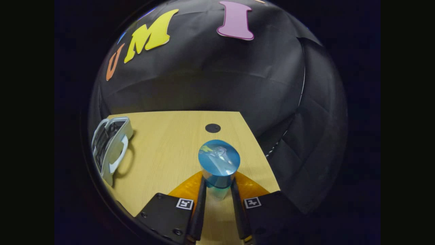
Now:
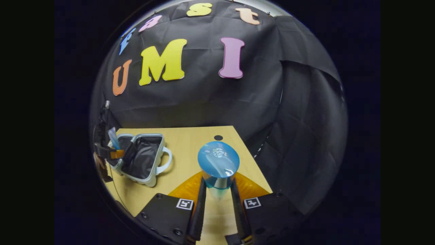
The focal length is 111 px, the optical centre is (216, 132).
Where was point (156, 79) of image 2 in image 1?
[139, 51]
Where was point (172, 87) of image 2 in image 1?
[154, 56]
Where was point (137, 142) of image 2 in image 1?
[110, 129]
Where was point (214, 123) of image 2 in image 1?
[211, 106]
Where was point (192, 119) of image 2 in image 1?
[180, 99]
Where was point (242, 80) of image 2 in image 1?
[253, 47]
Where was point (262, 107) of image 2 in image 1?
[281, 87]
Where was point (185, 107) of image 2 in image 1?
[171, 82]
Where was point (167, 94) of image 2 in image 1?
[149, 66]
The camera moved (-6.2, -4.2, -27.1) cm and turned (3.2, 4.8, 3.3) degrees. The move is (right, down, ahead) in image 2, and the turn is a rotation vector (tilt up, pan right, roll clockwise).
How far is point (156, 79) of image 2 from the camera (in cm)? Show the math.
Same point in image 1: (139, 51)
Lens distortion: too large to triangulate
Depth by eye: about 57.9 cm
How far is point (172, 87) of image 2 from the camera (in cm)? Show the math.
Same point in image 1: (154, 56)
Lens distortion: too large to triangulate
Depth by eye: about 63.5 cm
